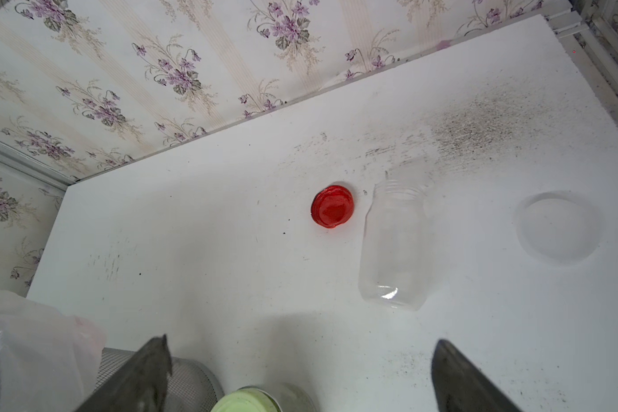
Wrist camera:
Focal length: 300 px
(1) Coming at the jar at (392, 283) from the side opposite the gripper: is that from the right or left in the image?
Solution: Right.
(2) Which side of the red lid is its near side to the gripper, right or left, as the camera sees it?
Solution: Left.
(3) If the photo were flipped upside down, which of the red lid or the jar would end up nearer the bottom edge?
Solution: The red lid.
